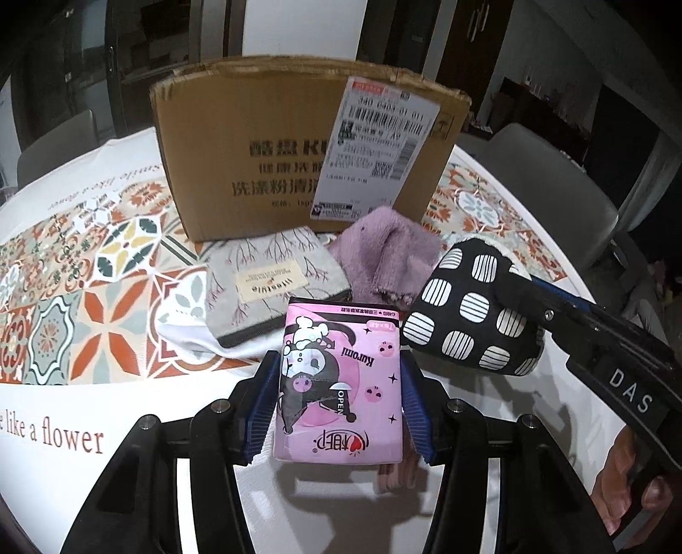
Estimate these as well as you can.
The box @ <256, 158> has a depth from the camera of 163 millimetres.
A straight line from the spot at pixel <316, 458> to the pouch @ <273, 281> would be 117 millimetres long.
Measured in 3D, the distance from the mitt @ <469, 315> to the box @ <256, 158> is 172 millimetres.
Along the camera's viewing axis, the tissue pack @ <339, 384> is 102 millimetres out.
From the camera's viewpoint, the closer of the towel @ <386, 252> and the mitt @ <469, 315> is the mitt.
The camera sees the spot at pixel <386, 284> at a depth of 171 millimetres.
The depth of the pouch @ <273, 281> is 174 millimetres.
In the real scene, the tissue pack @ <339, 384> and the spot at pixel <330, 99> are separated by 165 millimetres, point to point.
